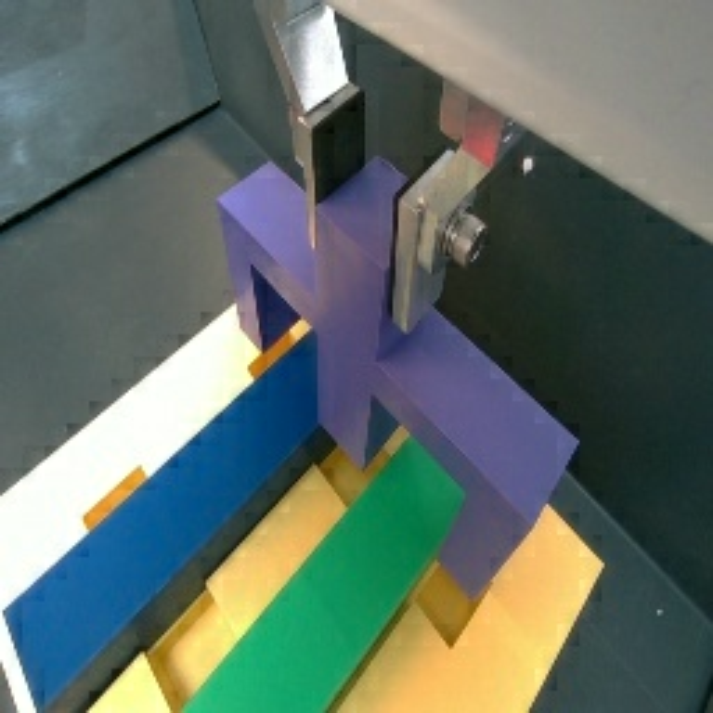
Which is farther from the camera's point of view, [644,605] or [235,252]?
[644,605]

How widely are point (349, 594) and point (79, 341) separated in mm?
265

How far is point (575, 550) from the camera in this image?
0.221 m

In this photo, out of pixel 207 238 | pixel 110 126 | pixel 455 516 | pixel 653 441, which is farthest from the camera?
pixel 110 126

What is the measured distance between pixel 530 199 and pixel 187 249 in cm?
27.2

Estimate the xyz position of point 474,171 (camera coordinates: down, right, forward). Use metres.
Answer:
(-0.035, 0.032, 0.111)

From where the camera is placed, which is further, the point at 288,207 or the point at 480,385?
the point at 288,207

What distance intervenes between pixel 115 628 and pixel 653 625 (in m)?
0.290

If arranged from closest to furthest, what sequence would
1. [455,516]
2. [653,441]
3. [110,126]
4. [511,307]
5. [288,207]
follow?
[455,516] < [288,207] < [653,441] < [511,307] < [110,126]

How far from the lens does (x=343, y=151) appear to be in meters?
0.140

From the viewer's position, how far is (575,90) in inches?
2.50

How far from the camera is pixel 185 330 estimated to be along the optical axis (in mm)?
336

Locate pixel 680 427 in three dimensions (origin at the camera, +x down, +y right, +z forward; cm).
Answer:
(3.0, 18.6, 24.1)

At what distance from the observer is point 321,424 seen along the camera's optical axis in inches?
8.53

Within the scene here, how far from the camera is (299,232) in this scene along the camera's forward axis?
0.184m

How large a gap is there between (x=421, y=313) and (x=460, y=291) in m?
0.193

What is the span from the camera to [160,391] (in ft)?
0.825

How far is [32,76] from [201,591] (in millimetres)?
382

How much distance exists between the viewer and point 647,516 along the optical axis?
268 mm

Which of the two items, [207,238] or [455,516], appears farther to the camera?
[207,238]

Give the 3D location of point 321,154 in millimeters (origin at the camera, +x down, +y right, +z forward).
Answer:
(-47, -8, 134)

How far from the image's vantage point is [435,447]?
151 mm

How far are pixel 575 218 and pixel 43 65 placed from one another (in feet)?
1.466
